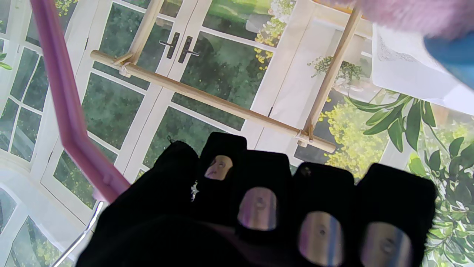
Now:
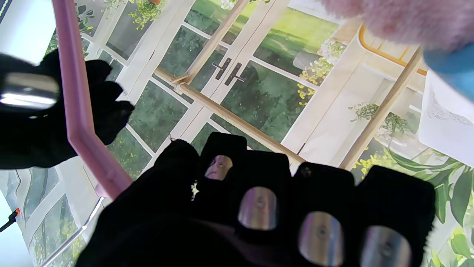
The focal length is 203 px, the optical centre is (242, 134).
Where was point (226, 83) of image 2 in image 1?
[179, 61]
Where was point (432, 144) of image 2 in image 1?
[386, 85]
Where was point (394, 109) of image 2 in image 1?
[347, 58]
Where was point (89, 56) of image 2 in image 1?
[9, 58]
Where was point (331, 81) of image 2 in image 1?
[286, 40]
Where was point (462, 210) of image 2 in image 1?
[415, 137]
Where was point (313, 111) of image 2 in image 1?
[275, 74]
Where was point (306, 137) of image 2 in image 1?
[272, 100]
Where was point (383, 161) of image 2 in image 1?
[345, 108]
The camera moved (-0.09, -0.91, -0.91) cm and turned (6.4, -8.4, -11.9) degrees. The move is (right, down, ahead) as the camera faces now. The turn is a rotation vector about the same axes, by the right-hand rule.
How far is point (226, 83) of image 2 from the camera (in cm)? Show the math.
Match in image 1: (179, 61)
Lens distortion: small
With the camera's turn undone = (179, 61) rotated by (-6.4, 8.4, 11.9) degrees = (225, 80)
Shift in y = 80 - 83 = -3 px, too small to triangulate
Depth ≈ 58.0 cm
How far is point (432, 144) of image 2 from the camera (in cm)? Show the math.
Match in image 1: (386, 85)
Lens distortion: small
With the camera's turn undone = (386, 85) rotated by (-6.4, 8.4, 11.9) degrees = (440, 141)
Shift in x = 440 - 432 = 8 px, too small to triangulate
Depth ≈ 40.3 cm
